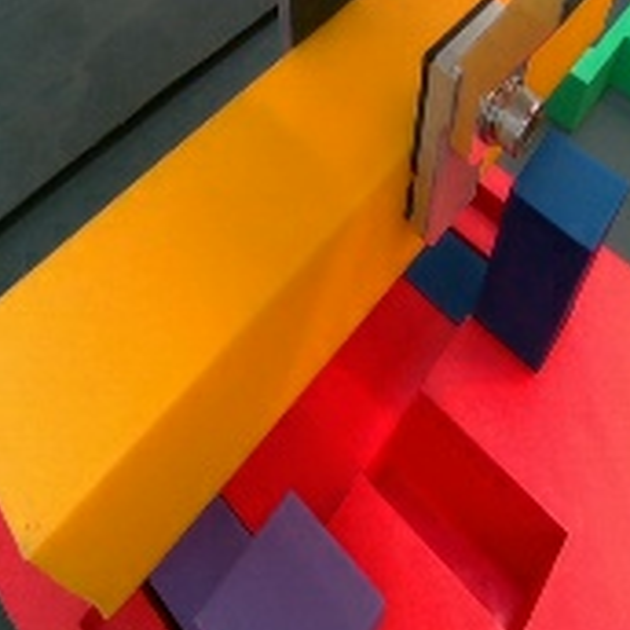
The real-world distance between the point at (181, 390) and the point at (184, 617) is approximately 11 centimeters.
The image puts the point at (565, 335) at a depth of 23 centimeters.
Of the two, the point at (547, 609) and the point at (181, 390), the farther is the point at (547, 609).
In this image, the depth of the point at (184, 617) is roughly 19 centimeters.
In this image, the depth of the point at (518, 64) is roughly 10 centimeters.
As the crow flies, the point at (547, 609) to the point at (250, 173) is 14 centimeters.
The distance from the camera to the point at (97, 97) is 34 centimeters.
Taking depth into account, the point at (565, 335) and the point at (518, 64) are 14 centimeters apart.
